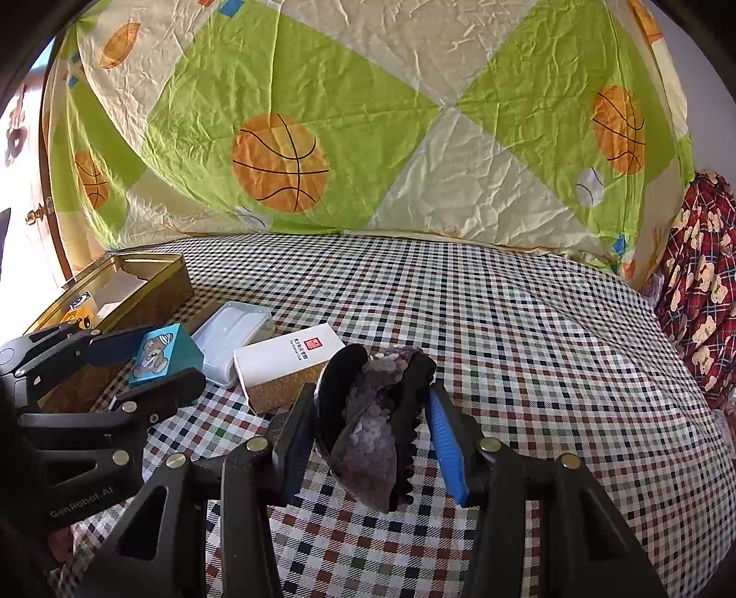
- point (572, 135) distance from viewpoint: 10.7 inches
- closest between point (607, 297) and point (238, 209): point (607, 297)
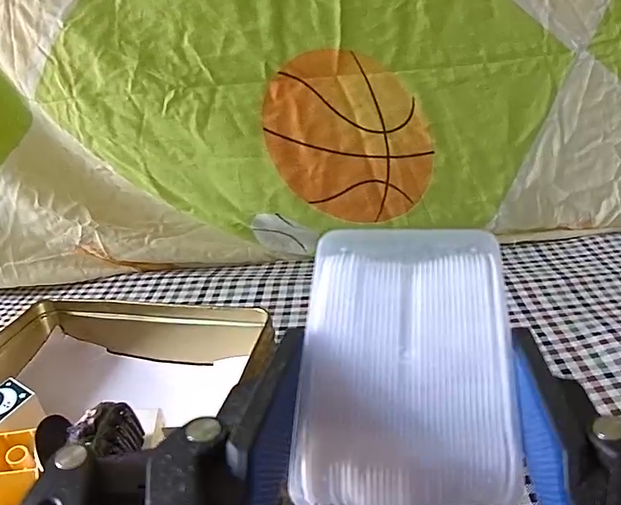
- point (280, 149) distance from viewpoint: 15.7 inches
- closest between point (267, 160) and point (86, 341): point (86, 341)
